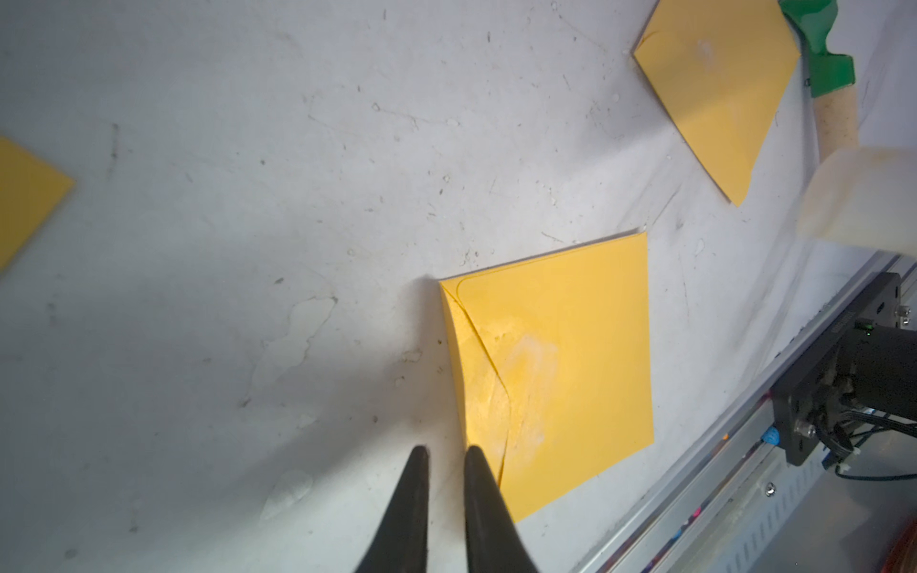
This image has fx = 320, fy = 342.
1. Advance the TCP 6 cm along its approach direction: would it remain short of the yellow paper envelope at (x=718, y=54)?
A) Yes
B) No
A
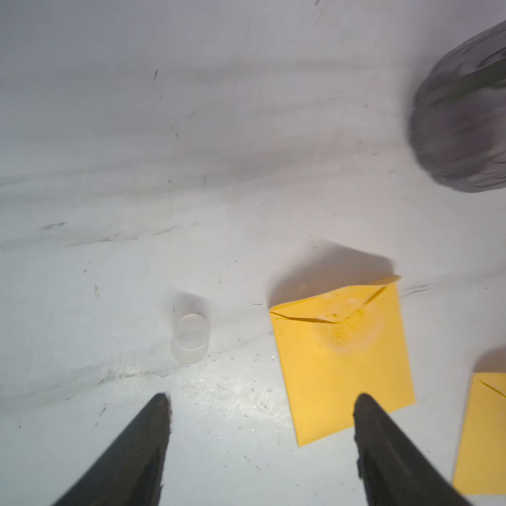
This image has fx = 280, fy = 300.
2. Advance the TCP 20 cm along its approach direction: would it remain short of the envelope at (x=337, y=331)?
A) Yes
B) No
B
